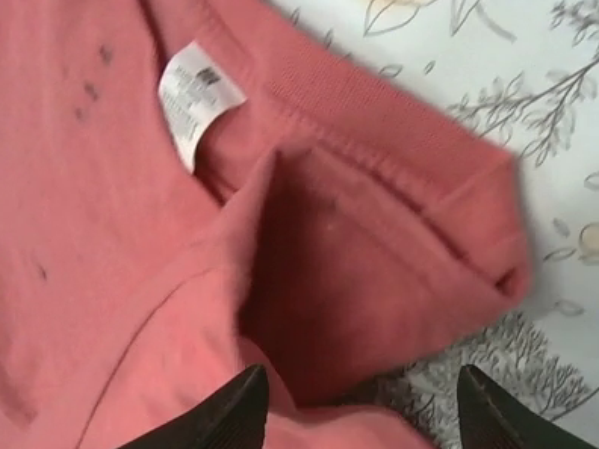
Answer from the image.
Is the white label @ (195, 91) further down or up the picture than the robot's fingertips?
up
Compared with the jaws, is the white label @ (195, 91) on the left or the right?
left
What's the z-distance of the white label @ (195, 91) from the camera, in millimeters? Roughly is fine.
178 millimetres
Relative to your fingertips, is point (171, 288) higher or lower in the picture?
higher
